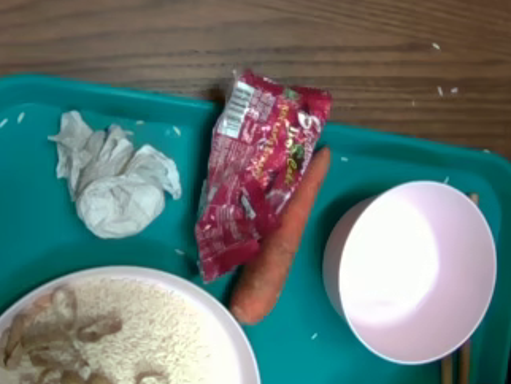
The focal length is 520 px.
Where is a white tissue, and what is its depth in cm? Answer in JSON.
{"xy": [119, 178], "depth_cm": 29.7}
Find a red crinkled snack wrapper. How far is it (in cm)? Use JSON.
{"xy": [273, 116], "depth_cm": 31.6}
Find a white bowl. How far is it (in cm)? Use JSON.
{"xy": [408, 265], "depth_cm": 38.1}
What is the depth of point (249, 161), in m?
0.322
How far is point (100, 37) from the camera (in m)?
0.321
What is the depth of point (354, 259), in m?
0.368
